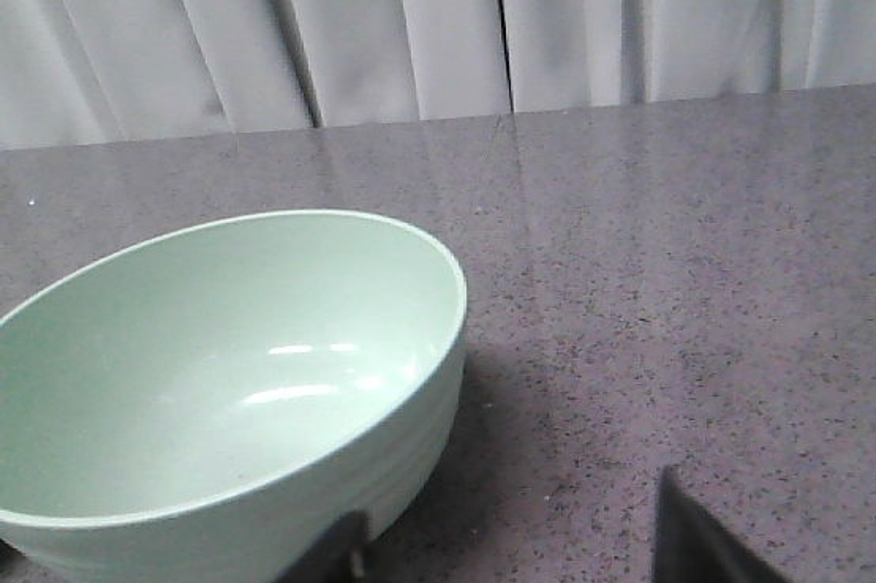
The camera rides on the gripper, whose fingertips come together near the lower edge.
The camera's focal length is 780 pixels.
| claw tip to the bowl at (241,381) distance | 30.3 cm |
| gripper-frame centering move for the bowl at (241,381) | left by 13.4 cm / down by 8.1 cm |
